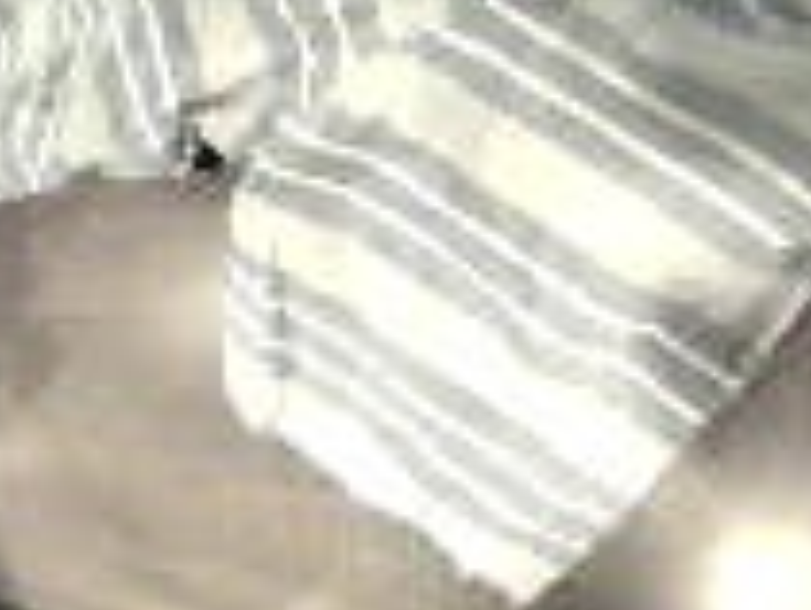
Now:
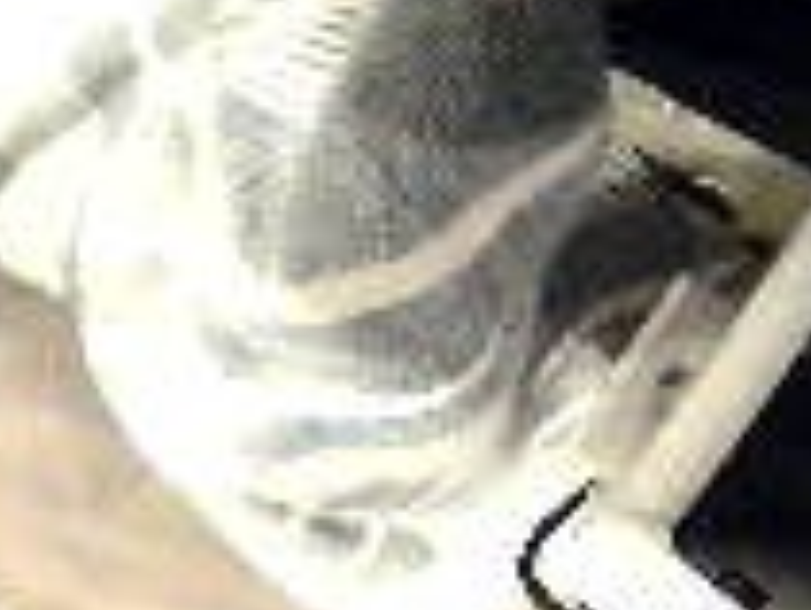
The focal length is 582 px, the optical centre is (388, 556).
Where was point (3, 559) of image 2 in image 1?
[62, 580]
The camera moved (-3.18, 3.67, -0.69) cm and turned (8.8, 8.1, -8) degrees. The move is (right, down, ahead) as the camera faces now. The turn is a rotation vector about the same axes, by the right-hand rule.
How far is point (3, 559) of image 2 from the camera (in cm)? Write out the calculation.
Match in image 1: (62, 580)
Lens distortion: too large to triangulate
Depth ≈ 37.4 cm
